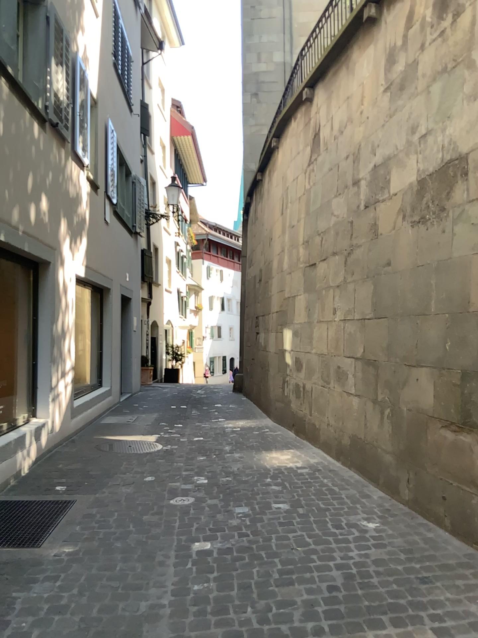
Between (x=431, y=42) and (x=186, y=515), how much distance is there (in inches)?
147

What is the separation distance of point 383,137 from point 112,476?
374 centimetres

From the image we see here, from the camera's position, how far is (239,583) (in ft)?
8.90

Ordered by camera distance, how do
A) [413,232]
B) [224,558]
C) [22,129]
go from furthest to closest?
[22,129]
[413,232]
[224,558]

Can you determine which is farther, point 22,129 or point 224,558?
point 22,129

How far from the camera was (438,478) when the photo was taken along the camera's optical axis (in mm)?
3398

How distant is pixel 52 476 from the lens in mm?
4699

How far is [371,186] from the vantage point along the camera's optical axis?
15.3ft

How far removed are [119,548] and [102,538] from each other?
0.21 metres

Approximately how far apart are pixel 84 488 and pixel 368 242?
3188 millimetres

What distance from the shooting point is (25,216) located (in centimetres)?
486

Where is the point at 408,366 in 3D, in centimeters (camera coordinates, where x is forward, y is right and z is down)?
(386, 123, 36)

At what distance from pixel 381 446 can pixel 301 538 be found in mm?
1305

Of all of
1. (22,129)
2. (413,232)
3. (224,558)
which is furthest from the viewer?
(22,129)

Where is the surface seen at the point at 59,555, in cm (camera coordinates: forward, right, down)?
(311, -106, 140)

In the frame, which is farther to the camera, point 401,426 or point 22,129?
point 22,129

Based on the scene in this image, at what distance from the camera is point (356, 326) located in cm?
486

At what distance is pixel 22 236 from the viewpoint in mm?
4762

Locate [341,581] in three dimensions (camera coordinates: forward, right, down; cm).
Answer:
(269, 51, 134)

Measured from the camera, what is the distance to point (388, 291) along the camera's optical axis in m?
4.22

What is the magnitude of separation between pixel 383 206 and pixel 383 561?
2.71 metres

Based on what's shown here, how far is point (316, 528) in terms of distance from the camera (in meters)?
3.39
